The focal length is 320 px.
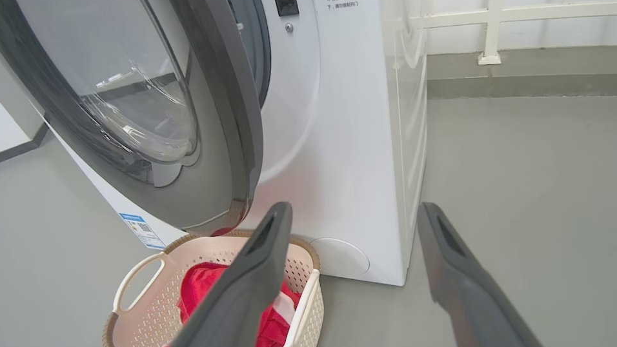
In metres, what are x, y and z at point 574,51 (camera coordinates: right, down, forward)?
(0.904, -0.417, 0.959)

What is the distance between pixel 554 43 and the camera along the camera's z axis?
99.8cm

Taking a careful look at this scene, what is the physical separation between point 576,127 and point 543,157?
7.19 inches

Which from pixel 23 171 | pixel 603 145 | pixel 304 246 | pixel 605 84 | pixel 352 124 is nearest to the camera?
pixel 352 124

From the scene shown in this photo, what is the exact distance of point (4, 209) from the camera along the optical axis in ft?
3.648

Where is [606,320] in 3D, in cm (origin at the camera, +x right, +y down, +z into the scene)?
(42.8, 21.5, 41.0)

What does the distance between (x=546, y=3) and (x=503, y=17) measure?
155 millimetres

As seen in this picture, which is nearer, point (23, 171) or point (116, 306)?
point (116, 306)

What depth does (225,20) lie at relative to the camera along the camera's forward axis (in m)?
0.229

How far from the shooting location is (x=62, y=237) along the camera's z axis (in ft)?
2.973

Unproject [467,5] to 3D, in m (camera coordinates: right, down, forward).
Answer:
(0.524, -0.558, 0.971)

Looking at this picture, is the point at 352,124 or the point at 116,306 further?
the point at 116,306

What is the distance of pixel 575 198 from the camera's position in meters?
0.588

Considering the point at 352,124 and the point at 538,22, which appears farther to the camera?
the point at 538,22

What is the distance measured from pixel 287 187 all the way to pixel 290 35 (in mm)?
205

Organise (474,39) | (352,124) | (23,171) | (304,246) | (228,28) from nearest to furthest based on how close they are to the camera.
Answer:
1. (228,28)
2. (352,124)
3. (304,246)
4. (474,39)
5. (23,171)

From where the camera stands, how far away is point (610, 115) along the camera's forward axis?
0.771m

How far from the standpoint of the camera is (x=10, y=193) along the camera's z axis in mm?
1192

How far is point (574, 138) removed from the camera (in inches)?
28.75

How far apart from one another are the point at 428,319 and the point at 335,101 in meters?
0.373

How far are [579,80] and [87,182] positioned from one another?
5.274 feet

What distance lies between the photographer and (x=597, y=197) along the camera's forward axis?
57.4 cm

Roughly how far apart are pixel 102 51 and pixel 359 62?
34.9cm
